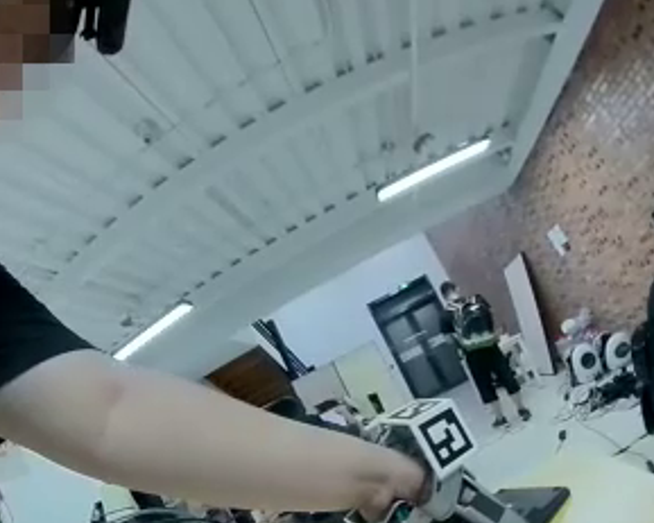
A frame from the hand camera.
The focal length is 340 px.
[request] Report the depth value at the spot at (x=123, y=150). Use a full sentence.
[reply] The spot at (x=123, y=150) appears at a camera distance of 2.15 metres.
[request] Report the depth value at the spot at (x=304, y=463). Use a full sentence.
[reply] The spot at (x=304, y=463) appears at a camera distance of 0.26 metres.
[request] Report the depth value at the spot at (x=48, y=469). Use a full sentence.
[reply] The spot at (x=48, y=469) appears at a camera distance of 2.39 metres.
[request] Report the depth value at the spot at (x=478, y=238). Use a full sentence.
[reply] The spot at (x=478, y=238) appears at a camera distance of 6.07 metres.
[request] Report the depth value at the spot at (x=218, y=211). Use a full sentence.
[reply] The spot at (x=218, y=211) appears at a camera distance of 3.18 metres.
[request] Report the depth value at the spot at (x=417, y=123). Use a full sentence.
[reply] The spot at (x=417, y=123) appears at a camera distance of 3.12 metres.
